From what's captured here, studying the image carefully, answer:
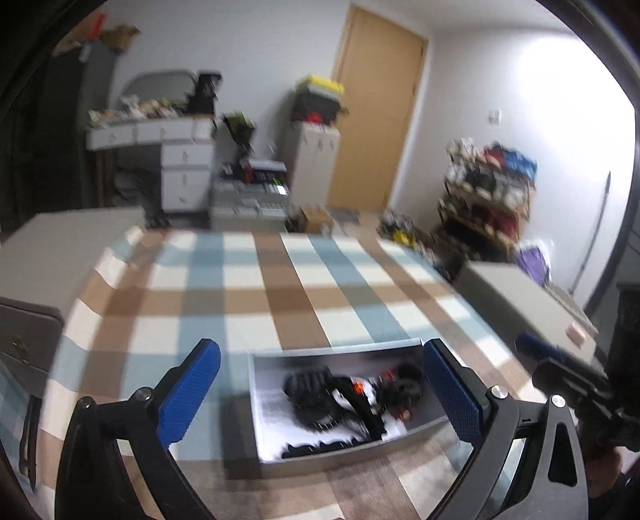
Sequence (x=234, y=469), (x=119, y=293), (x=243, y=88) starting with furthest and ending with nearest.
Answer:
(x=243, y=88) > (x=119, y=293) > (x=234, y=469)

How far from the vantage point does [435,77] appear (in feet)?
5.508

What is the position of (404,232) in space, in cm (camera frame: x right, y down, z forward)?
(66.4, -32.9, 187.0)

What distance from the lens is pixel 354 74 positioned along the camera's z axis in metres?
1.638

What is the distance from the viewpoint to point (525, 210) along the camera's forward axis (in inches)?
43.22

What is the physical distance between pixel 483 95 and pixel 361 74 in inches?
42.79

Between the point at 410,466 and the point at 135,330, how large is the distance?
1.150 ft

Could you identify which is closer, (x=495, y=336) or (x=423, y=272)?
(x=495, y=336)

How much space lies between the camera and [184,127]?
3.708 feet

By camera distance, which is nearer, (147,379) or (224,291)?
(147,379)

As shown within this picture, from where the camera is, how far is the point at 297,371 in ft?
0.716

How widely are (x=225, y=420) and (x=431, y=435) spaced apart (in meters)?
0.205

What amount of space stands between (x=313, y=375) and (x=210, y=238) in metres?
0.395

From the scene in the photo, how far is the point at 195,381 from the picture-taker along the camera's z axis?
0.268ft

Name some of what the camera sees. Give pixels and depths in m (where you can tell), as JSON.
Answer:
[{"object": "jewelry", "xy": [352, 395], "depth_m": 0.196}, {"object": "grey box", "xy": [256, 407]}, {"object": "checked cloth", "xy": [248, 296], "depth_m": 0.356}]

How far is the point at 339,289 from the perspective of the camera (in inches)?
16.56

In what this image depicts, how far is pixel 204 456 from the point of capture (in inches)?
6.02

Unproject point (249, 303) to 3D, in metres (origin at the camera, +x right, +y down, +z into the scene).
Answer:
(-0.103, 0.044, 0.343)
